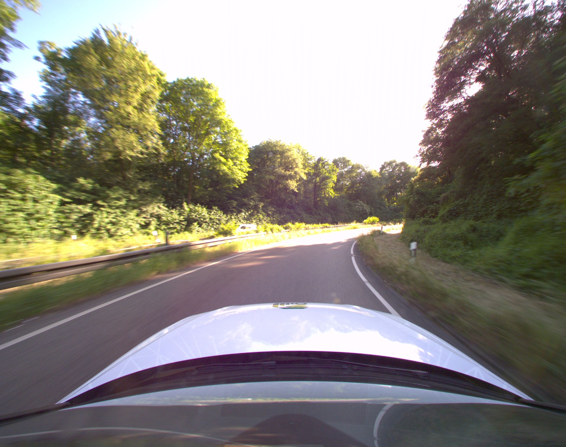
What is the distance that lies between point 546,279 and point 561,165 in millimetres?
2601

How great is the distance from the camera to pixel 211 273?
6.16m

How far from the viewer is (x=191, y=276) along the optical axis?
5.78m

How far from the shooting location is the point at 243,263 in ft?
25.2

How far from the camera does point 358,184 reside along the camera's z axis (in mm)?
62597

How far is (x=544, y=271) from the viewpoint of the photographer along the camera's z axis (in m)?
5.10

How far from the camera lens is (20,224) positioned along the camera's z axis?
12.7m

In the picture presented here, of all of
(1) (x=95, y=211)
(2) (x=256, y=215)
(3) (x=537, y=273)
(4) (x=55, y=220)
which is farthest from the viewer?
(2) (x=256, y=215)

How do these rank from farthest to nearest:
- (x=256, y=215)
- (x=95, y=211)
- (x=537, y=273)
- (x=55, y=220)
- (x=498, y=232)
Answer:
1. (x=256, y=215)
2. (x=95, y=211)
3. (x=55, y=220)
4. (x=498, y=232)
5. (x=537, y=273)

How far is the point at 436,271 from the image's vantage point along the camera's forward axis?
6.96m

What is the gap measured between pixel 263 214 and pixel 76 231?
22657 mm

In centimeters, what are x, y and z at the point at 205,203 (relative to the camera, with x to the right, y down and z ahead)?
(-1132, -257, 2944)

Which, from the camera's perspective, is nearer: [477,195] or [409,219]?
[477,195]

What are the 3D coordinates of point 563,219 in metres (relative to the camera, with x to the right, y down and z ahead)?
(7.02, -0.08, 5.37)

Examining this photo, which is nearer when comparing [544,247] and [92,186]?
[544,247]

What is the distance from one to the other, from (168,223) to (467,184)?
89.8 ft

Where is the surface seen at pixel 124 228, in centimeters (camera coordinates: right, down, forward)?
(-1390, 56, 1808)

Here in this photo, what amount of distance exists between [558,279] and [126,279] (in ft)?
32.4

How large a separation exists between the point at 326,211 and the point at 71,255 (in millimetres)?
48592

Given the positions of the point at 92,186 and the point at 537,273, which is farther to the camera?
the point at 92,186

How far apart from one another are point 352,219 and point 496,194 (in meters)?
43.9

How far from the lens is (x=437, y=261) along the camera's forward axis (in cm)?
858

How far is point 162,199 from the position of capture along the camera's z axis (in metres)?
23.1
